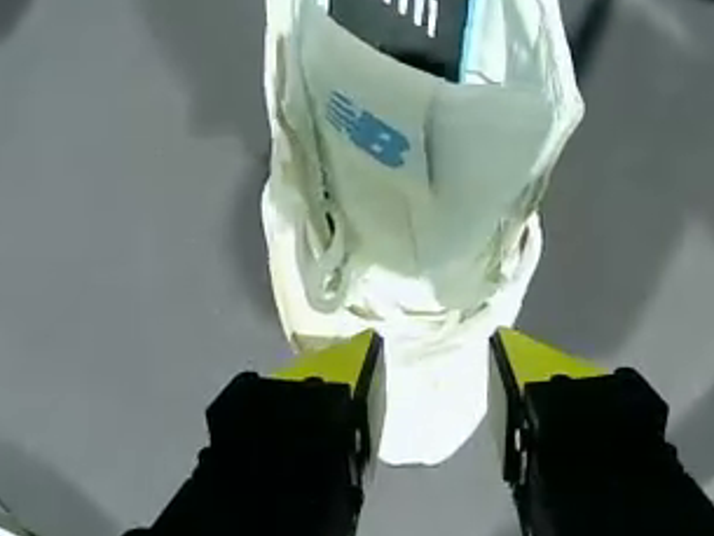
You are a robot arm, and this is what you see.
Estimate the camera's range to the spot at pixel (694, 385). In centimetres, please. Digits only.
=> 27.7
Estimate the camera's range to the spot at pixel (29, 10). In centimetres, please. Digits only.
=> 20.6
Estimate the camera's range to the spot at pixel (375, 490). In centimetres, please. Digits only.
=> 30.2
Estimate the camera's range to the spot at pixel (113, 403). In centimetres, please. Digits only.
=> 28.7
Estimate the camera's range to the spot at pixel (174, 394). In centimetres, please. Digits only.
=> 28.0
